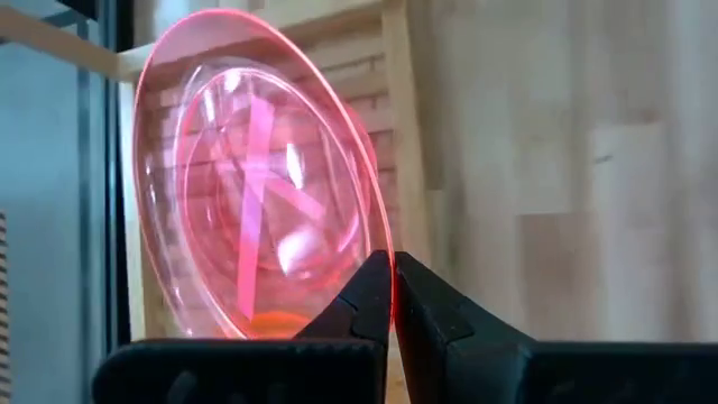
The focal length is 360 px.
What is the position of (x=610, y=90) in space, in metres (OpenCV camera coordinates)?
(0.148, -0.068, 0.212)

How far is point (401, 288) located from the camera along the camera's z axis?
3.37 inches

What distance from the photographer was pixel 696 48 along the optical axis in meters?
0.200

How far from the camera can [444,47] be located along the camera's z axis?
245mm

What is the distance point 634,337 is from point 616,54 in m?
0.164

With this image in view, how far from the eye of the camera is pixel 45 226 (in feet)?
1.200

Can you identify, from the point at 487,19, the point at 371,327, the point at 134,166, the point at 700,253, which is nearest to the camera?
the point at 371,327

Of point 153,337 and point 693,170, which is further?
point 153,337

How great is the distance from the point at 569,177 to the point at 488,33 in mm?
106

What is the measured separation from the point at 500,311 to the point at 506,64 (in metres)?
0.158

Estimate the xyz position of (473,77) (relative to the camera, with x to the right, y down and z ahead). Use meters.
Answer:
(0.074, -0.084, 0.238)

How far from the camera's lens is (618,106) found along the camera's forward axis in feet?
0.692

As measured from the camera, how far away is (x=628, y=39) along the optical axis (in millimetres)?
210

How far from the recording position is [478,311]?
0.069 meters

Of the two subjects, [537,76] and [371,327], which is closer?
[371,327]

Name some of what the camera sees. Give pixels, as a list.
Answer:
- pink plate [248, 178]

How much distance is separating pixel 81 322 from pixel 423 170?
354 millimetres

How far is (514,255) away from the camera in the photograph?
8.95 inches
